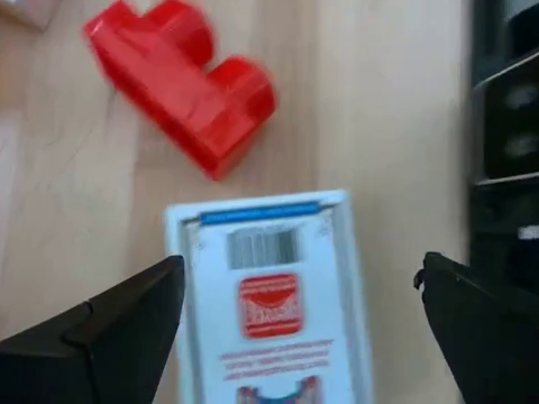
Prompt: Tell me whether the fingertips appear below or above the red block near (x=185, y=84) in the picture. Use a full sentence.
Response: The fingertips appear below the red block near (x=185, y=84) in the picture.

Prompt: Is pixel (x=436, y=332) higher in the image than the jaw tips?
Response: No.

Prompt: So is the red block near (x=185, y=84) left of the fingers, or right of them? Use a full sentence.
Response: The side of the gripper that the red block near (x=185, y=84) is on is the left.

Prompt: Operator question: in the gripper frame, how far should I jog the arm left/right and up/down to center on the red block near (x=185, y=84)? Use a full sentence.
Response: To line the gripper up with the red block near (x=185, y=84) in its own frame, it should move 3.7 cm left and 5.2 cm up.

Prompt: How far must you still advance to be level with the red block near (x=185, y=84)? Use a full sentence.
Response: Ignoring sideways offset, the red block near (x=185, y=84) is ahead of the fingertips along the approach axis by 2.8 cm.

